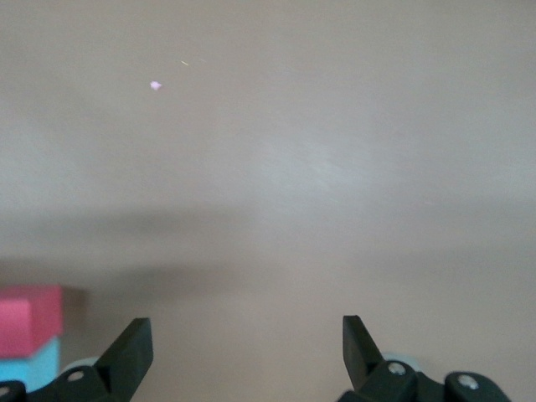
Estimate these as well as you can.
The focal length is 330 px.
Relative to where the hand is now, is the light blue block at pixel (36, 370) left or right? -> left
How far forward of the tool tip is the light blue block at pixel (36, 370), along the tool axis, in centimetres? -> 18.0
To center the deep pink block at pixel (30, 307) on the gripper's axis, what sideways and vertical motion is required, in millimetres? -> left 245, down 74
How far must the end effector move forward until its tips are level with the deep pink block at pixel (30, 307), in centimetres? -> 17.6
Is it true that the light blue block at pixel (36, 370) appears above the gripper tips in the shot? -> no
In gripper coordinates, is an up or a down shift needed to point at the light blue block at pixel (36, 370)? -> down
